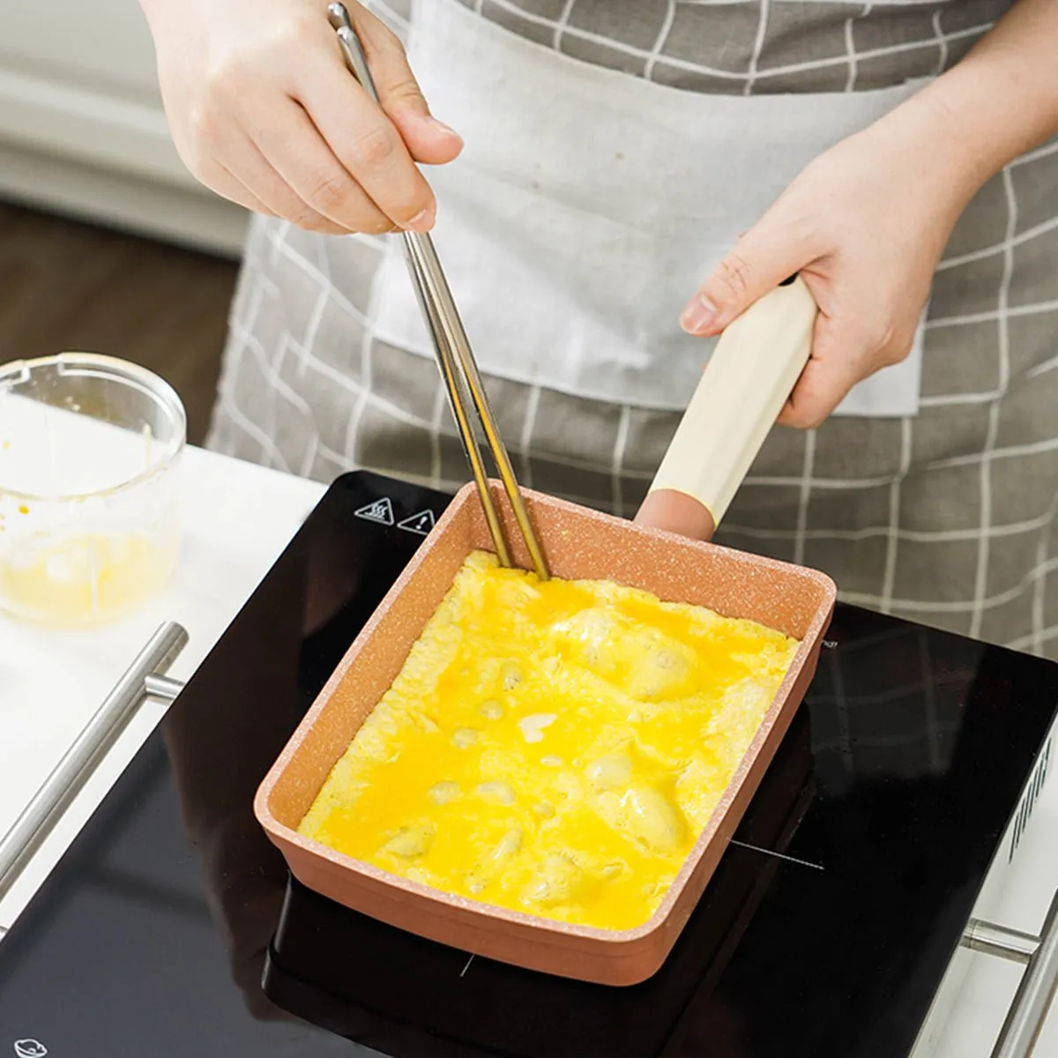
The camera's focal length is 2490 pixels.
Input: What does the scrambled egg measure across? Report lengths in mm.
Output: 139
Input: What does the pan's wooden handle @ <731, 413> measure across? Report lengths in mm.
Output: 31
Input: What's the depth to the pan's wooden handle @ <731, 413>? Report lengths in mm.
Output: 928
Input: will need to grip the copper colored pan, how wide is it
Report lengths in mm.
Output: 155
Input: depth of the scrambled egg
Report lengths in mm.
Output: 862
